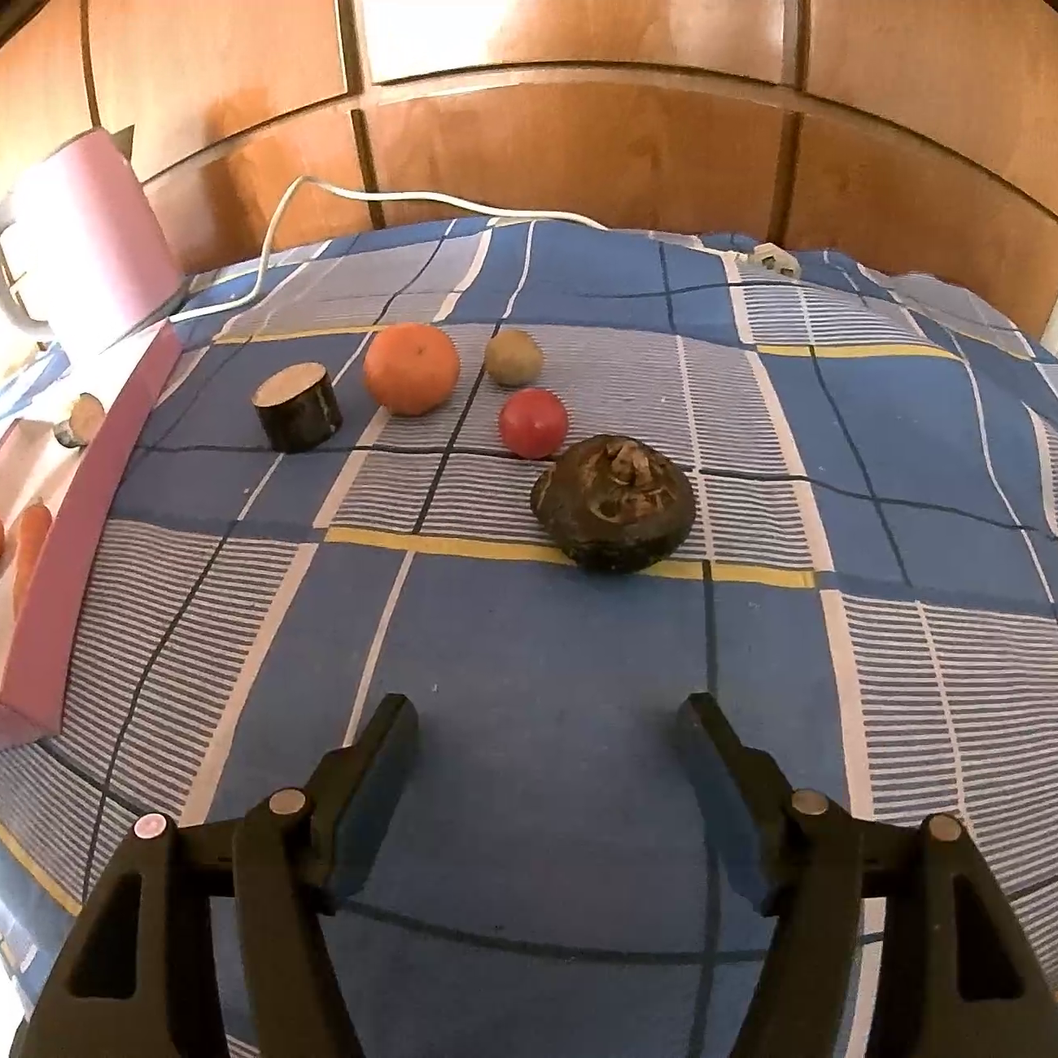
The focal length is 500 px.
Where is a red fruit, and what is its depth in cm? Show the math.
Location: (532, 420)
Edge pixels: (499, 423), (568, 423)
Size in the image = 568 - 499 = 69 px
True size ≈ 2.4 cm
Distance from the camera = focal length * true size / size in the image = 500 * 2.4 / 69 = 17.4 cm
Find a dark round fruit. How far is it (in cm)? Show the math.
Location: (614, 501)
Edge pixels: (563, 452), (666, 555)
Size in the image = sqrt((666 - 563)^2 + (555 - 452)^2) = 146 px
True size ≈ 4.3 cm
Distance from the camera = focal length * true size / size in the image = 500 * 4.3 / 146 = 14.7 cm
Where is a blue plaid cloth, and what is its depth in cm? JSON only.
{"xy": [934, 585], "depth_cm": 14.0}
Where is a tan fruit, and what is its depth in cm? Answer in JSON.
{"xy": [514, 361], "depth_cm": 19.8}
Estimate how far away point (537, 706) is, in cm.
12.2
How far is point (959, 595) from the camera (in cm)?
13.7
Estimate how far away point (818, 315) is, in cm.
22.3
